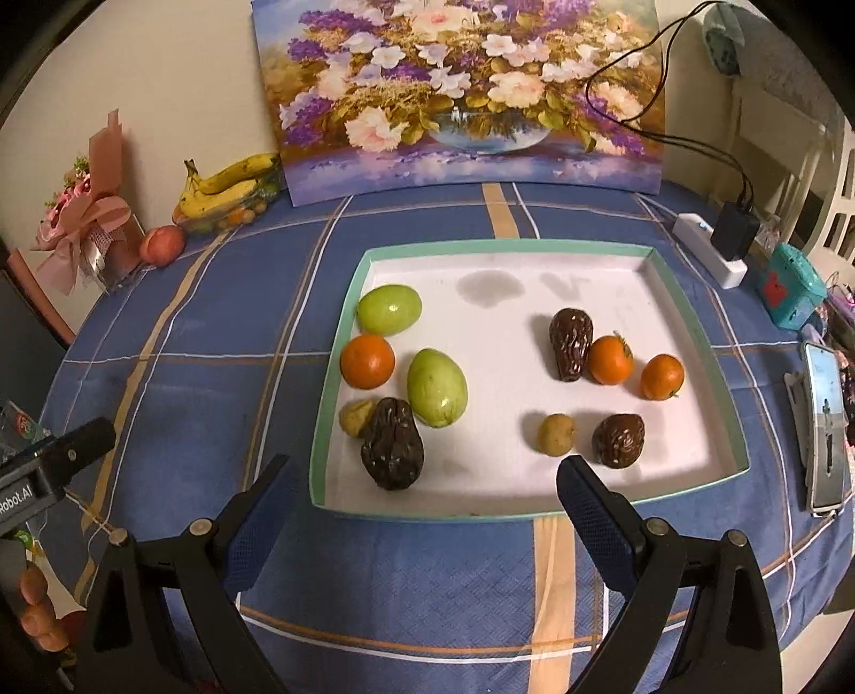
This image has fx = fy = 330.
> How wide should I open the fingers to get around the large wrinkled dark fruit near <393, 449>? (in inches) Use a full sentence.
The width across the large wrinkled dark fruit near <393, 449> works out to 1.4 inches.
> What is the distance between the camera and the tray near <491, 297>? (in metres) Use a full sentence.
The camera sees the tray near <491, 297> at a depth of 0.275 metres.
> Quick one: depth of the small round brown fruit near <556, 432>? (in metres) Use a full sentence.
The small round brown fruit near <556, 432> sits 0.180 metres from the camera.
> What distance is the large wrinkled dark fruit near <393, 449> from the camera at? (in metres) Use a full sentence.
Seen from the camera, the large wrinkled dark fruit near <393, 449> lies at a depth of 0.180 metres.
